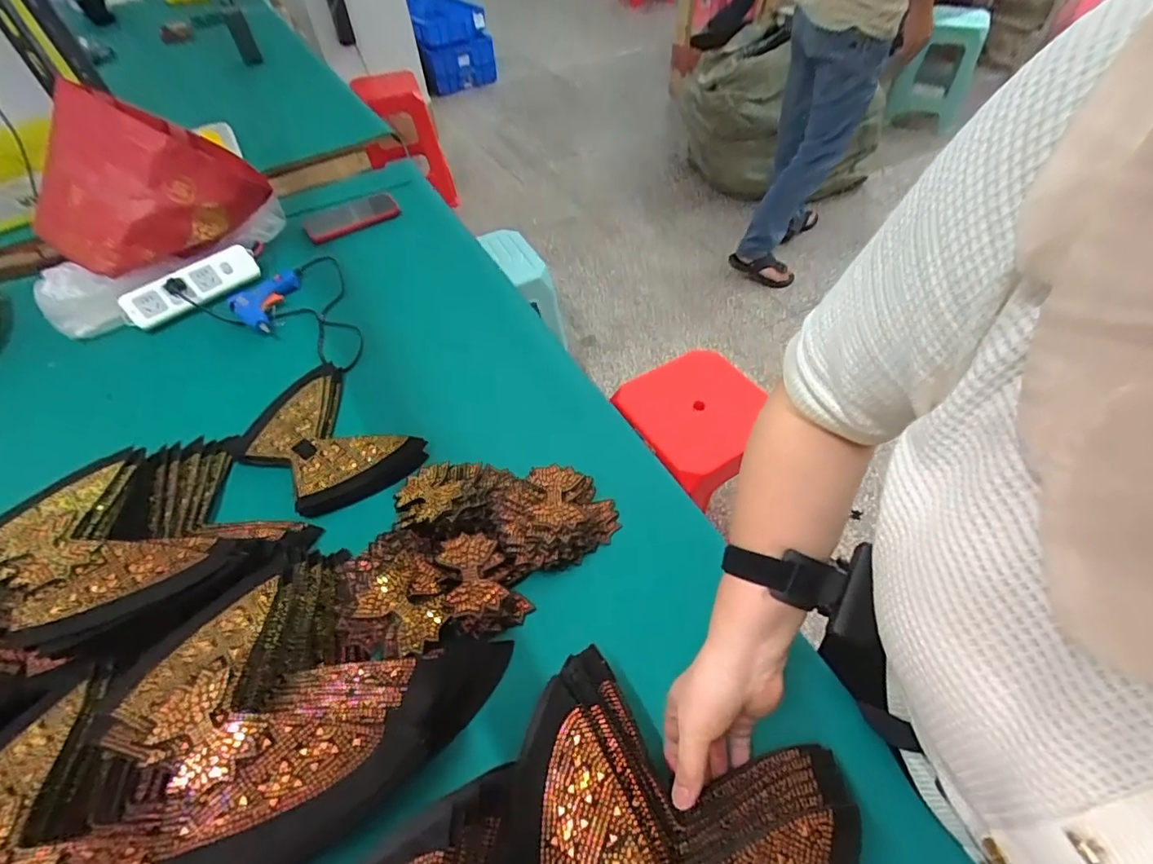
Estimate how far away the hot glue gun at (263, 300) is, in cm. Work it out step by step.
Edge pixels: (293, 270), (254, 330)
Physical size: about 11.2 cm
Apparent size = sqrt((293 - 254)^2 + (330 - 270)^2) = 72 px
Focal length: about 530 px
Depth = focal length * physical size / apparent size = 530 * 11.2 / 72 = 82.4 cm
